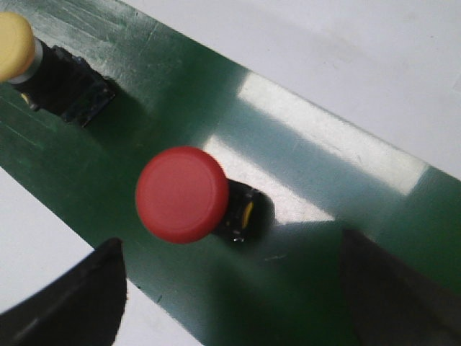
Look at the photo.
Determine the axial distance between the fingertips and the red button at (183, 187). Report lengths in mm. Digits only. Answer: 21
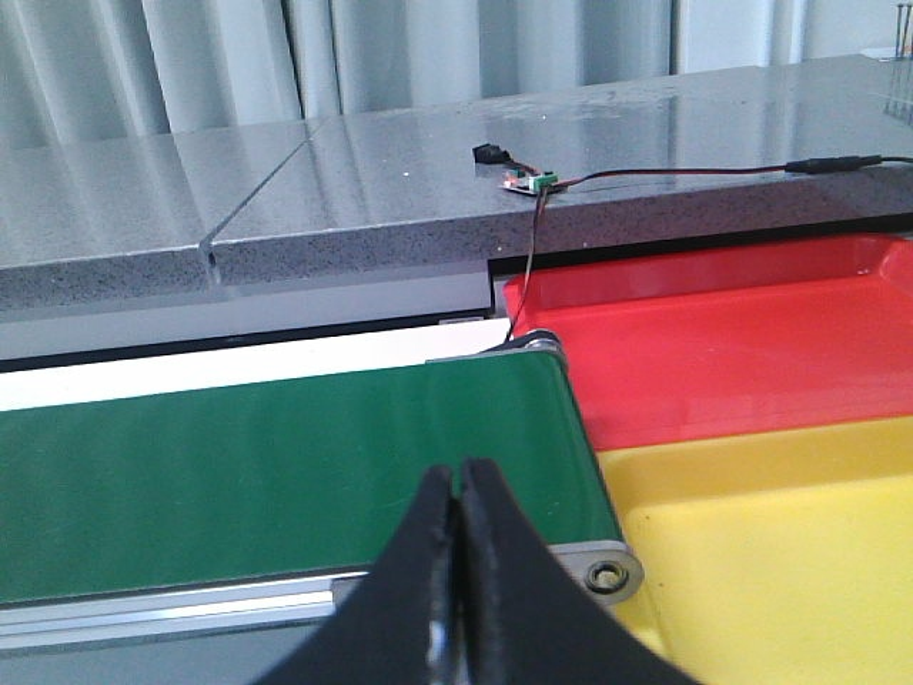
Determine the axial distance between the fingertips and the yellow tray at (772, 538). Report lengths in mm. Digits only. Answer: 187
